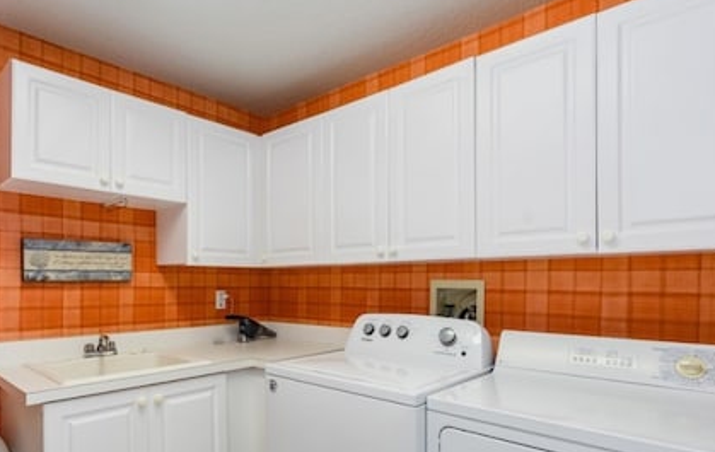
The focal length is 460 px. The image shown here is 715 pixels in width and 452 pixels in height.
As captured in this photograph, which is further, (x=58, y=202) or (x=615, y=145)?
(x=58, y=202)

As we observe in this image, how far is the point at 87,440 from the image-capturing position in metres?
1.44

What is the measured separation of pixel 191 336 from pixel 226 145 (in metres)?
1.07

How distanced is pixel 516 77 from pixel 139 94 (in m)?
1.77

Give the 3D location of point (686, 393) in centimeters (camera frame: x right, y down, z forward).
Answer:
(95, 50, 148)

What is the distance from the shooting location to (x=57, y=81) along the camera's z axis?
1707 mm

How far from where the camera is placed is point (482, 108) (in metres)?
1.77

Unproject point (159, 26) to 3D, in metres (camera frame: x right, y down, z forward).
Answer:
(-0.84, -0.84, 1.91)

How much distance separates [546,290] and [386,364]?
697 millimetres

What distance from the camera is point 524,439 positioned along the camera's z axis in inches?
48.9

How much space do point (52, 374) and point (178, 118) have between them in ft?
4.15

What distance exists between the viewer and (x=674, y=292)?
5.58 ft

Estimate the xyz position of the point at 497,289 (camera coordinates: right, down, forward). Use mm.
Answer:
(576, 277, 2046)

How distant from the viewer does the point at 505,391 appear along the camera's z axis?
150 cm

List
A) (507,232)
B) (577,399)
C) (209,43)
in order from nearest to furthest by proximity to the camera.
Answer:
(577,399) < (507,232) < (209,43)

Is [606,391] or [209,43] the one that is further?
[209,43]

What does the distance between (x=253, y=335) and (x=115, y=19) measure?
1.74 meters

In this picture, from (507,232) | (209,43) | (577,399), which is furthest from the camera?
(209,43)

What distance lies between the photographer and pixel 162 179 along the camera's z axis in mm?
2050

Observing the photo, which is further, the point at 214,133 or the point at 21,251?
the point at 214,133

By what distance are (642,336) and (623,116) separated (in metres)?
0.77

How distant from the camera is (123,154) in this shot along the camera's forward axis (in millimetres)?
1904

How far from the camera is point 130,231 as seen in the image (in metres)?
2.22
